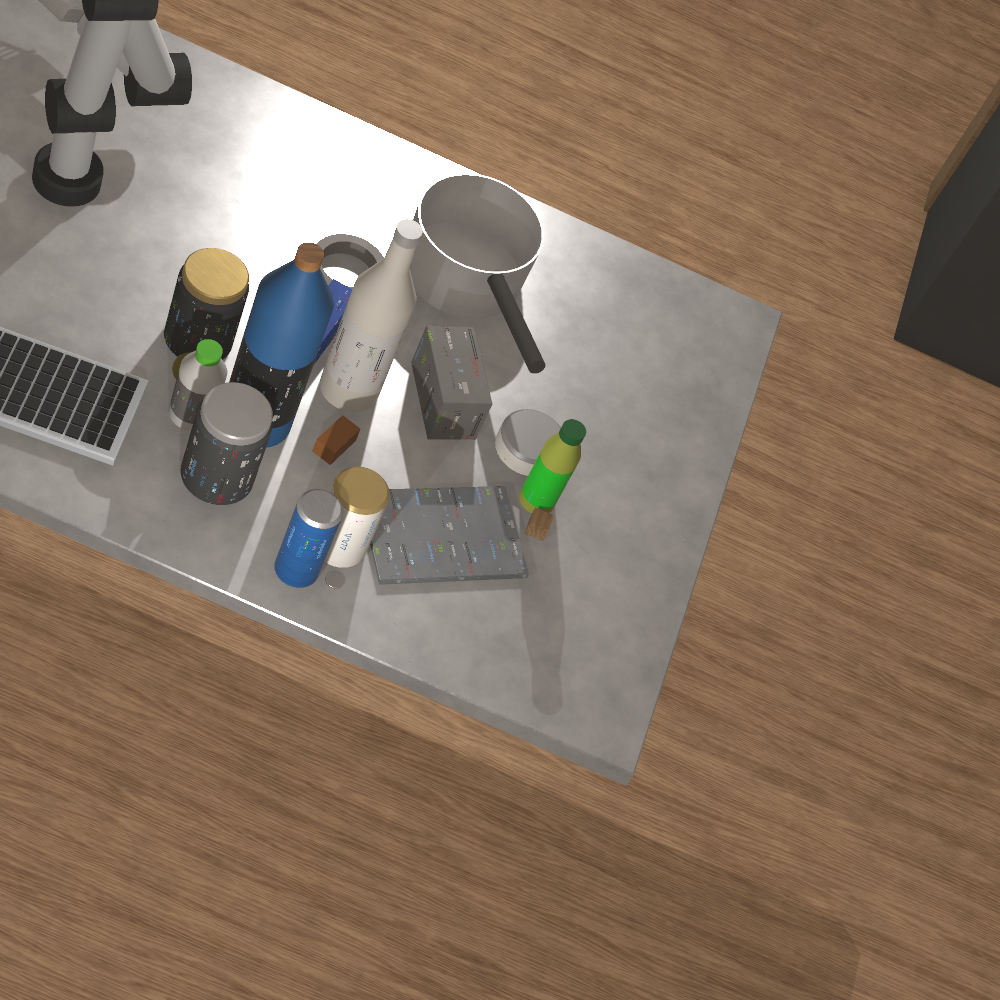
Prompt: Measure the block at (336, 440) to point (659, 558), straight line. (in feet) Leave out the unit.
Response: 1.4

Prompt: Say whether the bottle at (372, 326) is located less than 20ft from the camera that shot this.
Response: Yep.

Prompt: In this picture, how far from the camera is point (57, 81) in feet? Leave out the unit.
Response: 8.4

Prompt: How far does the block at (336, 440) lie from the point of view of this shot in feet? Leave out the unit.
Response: 8.4

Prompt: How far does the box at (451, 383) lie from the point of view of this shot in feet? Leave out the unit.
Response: 8.5

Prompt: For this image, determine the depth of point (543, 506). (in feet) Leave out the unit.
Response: 8.5

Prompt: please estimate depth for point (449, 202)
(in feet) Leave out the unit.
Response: 9.2

